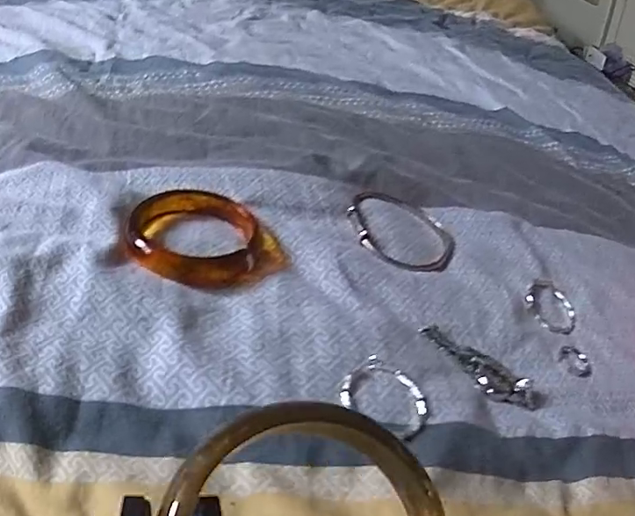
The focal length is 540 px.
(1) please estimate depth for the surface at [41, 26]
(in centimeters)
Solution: approximately 59.5 centimeters
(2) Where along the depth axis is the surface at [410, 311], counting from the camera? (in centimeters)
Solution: approximately 28.4 centimeters
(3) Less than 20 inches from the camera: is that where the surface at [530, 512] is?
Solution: yes
